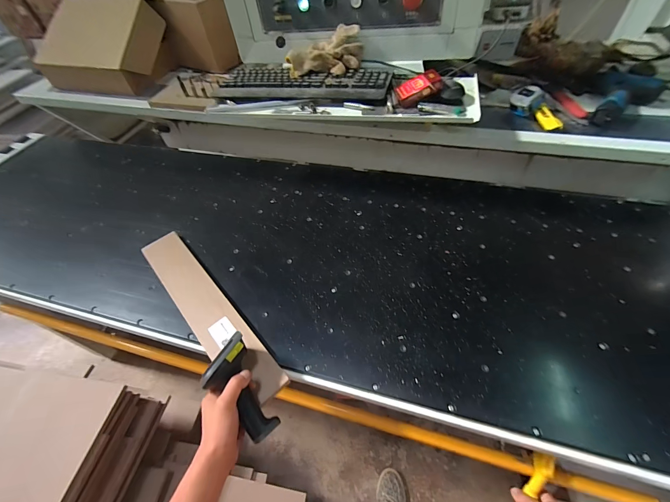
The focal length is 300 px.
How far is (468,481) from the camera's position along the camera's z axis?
1154 millimetres

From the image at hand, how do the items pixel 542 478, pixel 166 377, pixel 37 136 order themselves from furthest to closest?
pixel 166 377
pixel 37 136
pixel 542 478

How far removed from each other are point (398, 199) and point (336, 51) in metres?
0.394

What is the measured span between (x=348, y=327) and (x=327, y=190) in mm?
419

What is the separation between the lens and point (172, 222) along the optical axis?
0.802 meters

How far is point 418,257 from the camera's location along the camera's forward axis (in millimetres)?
678

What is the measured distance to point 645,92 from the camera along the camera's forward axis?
72.4 cm

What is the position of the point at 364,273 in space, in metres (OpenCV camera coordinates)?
(0.065, 0.050, 0.663)

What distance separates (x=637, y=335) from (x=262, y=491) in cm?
116.8

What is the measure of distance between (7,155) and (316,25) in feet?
3.719

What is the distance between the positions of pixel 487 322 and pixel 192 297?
0.598 meters

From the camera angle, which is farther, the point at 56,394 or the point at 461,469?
the point at 461,469

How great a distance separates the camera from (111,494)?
0.886m

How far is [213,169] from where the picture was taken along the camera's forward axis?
0.933 metres

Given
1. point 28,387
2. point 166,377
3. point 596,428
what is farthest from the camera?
point 166,377

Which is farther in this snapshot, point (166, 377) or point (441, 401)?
point (166, 377)

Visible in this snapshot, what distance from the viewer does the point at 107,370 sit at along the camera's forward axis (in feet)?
5.107

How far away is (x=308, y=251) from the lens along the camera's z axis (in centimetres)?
71.1

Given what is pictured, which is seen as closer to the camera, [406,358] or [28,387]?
[406,358]

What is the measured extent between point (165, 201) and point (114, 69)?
1.424ft

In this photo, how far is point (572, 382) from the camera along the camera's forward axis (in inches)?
19.52

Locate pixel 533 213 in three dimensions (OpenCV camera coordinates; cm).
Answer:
(49.1, -9.2, 73.7)

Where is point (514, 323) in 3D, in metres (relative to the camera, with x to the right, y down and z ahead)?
(0.343, 0.139, 0.572)
